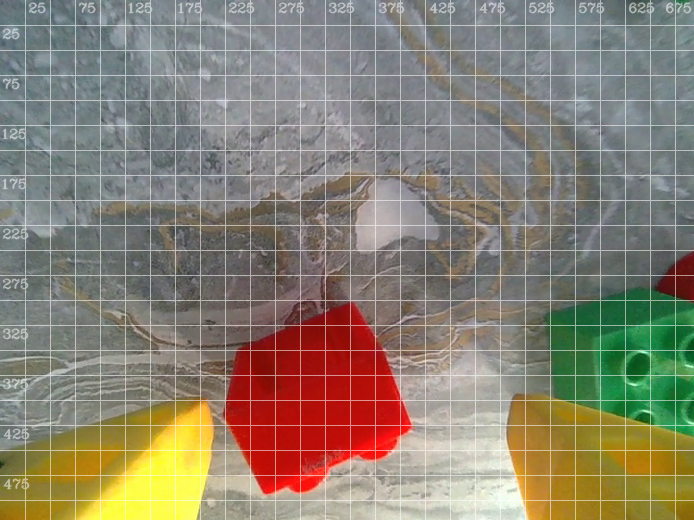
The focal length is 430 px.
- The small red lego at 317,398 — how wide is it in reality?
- about 3.2 centimeters
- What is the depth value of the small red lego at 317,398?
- about 8.0 centimeters
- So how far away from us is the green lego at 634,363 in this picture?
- about 10.4 centimeters
